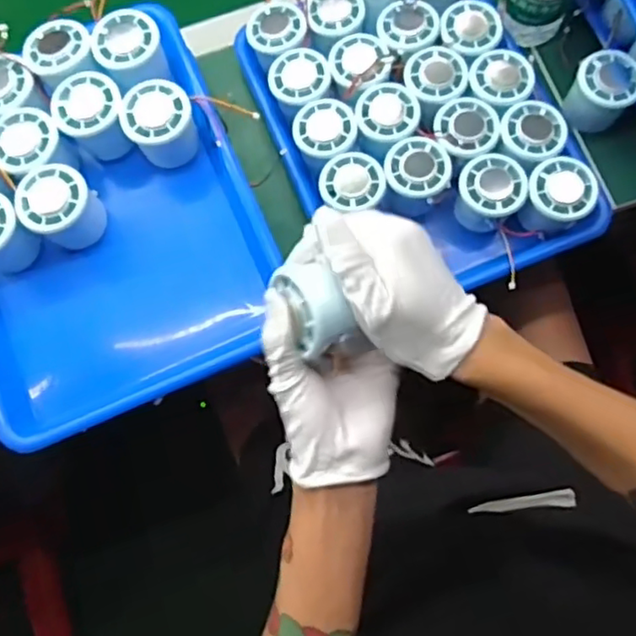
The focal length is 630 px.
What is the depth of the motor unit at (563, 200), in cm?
55.8
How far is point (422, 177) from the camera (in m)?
0.548
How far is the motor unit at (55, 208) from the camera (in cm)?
52.6
